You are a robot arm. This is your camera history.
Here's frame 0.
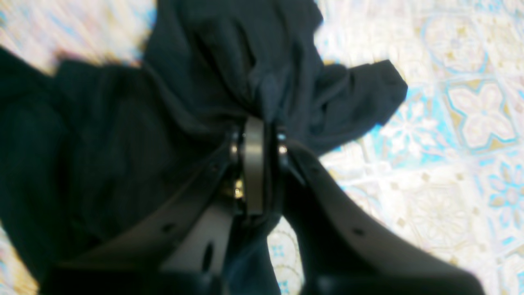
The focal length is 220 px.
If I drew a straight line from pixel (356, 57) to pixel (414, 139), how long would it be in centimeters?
10.7

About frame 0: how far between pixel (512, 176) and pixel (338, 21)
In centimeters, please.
24.1

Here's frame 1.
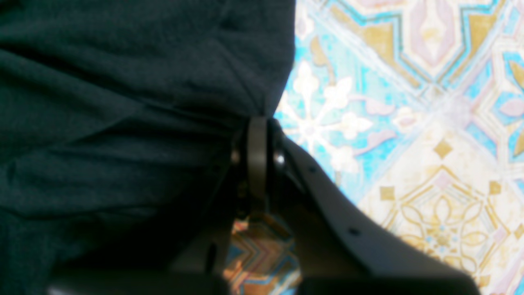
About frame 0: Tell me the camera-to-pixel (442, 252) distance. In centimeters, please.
19.8

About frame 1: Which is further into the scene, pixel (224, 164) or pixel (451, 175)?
pixel (451, 175)

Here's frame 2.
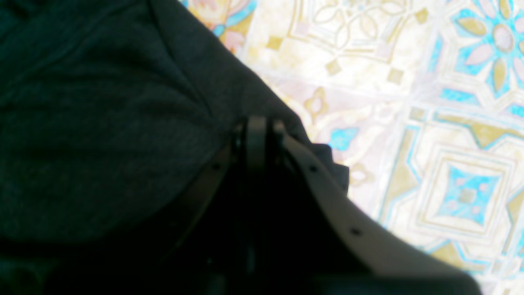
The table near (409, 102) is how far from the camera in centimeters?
10.9

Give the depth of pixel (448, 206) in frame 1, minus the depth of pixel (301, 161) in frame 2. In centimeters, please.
2.9

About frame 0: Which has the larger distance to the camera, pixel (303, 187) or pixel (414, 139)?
pixel (414, 139)

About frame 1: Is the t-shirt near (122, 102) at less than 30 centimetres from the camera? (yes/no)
yes

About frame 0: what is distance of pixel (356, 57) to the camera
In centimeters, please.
24.9

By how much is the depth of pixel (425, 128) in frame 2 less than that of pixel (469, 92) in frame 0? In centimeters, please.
13.1

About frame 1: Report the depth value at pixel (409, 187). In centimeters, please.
11.4

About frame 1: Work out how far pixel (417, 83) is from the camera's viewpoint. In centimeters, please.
10.8

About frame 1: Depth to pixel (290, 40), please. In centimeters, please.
10.8

